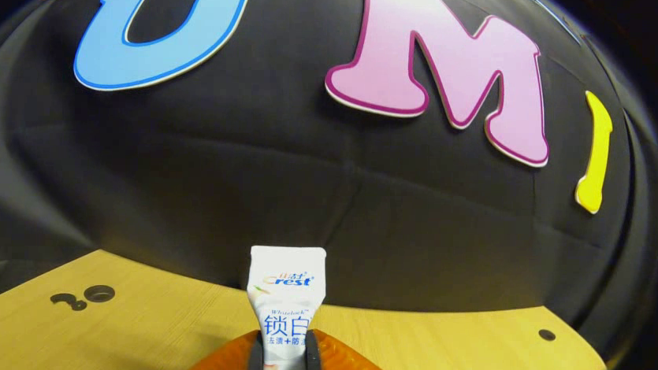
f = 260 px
Which object has the greater depth, the spot at x=383, y=308 or the spot at x=425, y=350?
Answer: the spot at x=383, y=308
Which object has the greater depth, the spot at x=199, y=339 or the spot at x=412, y=245?
Answer: the spot at x=412, y=245
distance from the spot at x=412, y=245 to the spot at x=199, y=339?
Answer: ~0.29 m
